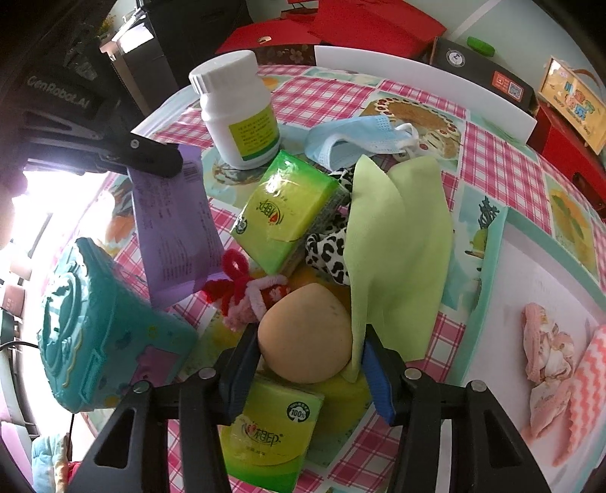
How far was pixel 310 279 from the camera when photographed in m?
0.140

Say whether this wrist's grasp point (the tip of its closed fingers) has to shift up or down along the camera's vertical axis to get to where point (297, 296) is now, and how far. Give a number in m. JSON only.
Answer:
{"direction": "up", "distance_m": 0.023}

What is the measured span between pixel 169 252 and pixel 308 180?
0.265 feet

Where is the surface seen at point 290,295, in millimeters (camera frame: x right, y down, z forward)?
(-8, 13, 112)

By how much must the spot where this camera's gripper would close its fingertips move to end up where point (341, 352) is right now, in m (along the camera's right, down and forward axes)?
(0.015, 0.004, -0.025)

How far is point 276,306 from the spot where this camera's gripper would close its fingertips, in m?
0.031

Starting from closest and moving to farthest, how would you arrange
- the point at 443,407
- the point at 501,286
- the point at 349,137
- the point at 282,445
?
the point at 443,407
the point at 282,445
the point at 501,286
the point at 349,137

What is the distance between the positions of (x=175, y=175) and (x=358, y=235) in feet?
0.356

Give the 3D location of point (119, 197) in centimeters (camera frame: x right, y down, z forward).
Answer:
(-22.2, -8.3, 20.0)

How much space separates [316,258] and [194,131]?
0.817 feet

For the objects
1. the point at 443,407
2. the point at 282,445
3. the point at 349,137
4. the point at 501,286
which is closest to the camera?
the point at 443,407

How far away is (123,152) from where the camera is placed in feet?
0.262

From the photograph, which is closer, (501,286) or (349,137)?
(501,286)

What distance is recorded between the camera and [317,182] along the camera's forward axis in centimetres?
11.1

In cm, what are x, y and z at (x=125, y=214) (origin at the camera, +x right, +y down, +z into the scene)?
(-19.5, -5.7, 19.0)

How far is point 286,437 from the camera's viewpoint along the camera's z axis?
3.52 inches

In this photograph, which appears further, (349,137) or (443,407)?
(349,137)

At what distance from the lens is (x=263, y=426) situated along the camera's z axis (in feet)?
0.302

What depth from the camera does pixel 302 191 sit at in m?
0.115

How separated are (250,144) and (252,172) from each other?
3.1 centimetres

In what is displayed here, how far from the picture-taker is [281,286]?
12.5 cm

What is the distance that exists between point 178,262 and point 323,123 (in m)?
0.166

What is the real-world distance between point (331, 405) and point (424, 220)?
0.393 feet

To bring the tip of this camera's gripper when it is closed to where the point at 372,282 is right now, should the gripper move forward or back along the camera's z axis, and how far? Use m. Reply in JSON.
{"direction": "back", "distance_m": 0.030}

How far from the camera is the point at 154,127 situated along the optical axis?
0.841 ft

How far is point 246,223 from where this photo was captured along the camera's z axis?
0.131 metres

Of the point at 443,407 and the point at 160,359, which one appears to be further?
the point at 160,359
